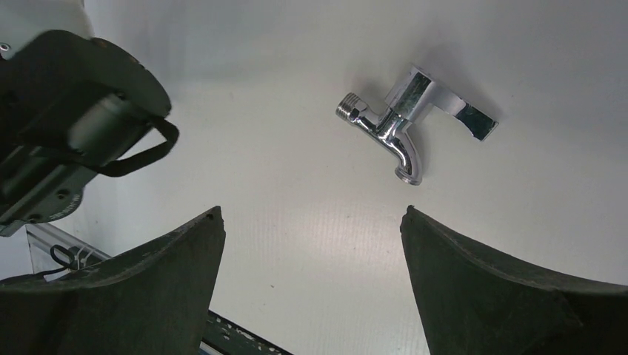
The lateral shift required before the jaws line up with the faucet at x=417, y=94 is 6.4 centimetres right.
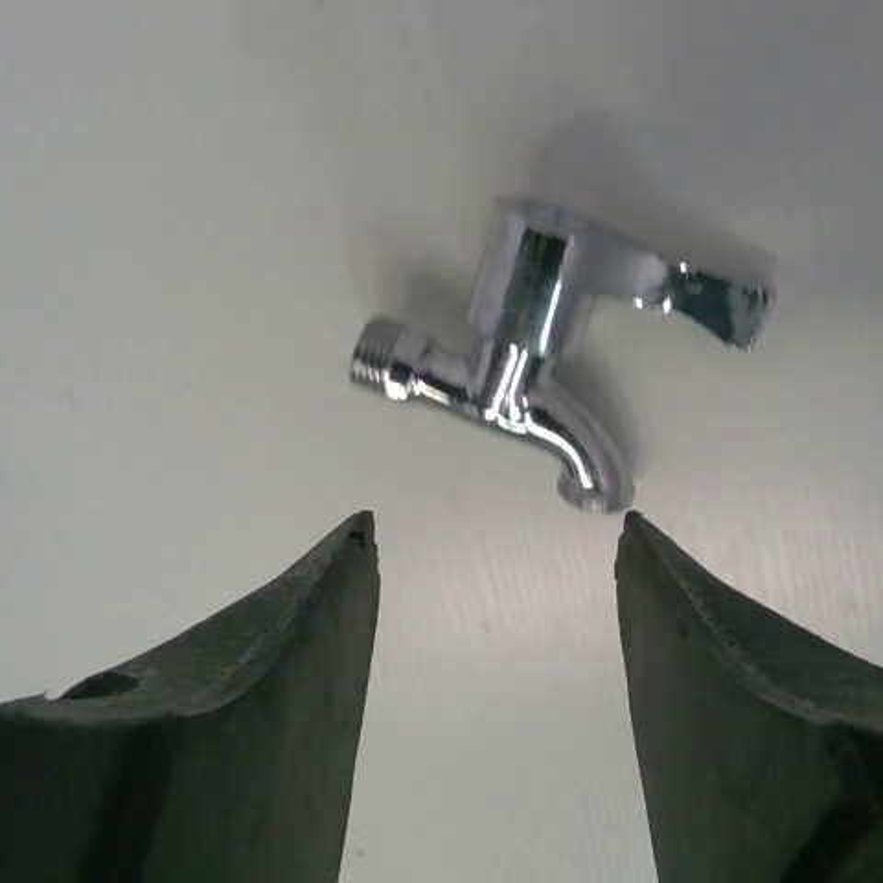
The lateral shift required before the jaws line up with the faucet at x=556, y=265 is 1.3 centimetres right.
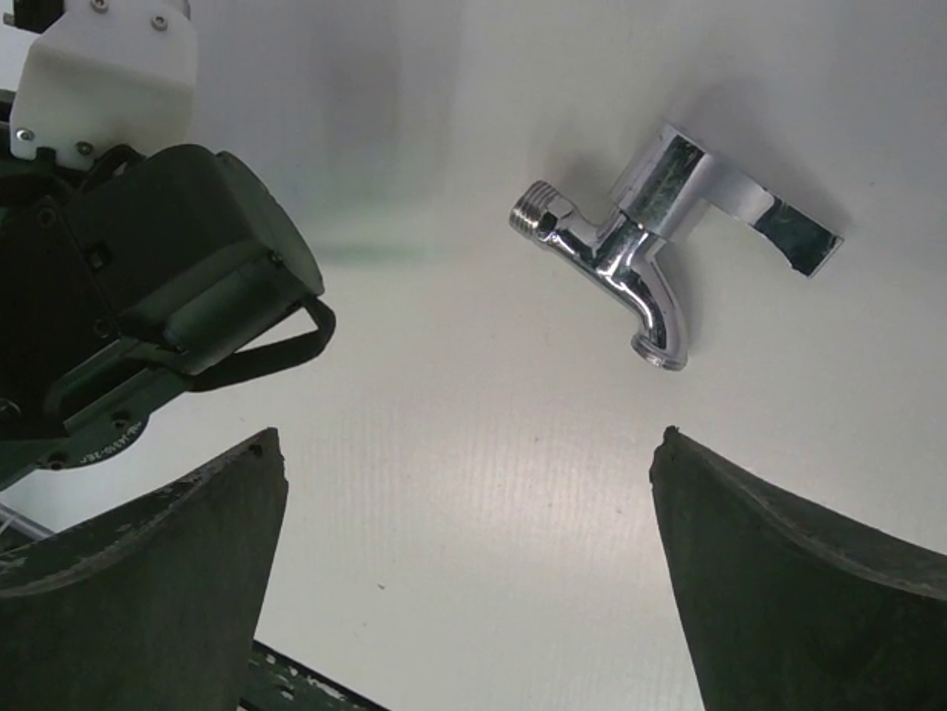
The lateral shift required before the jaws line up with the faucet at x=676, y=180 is 6.1 centimetres right.
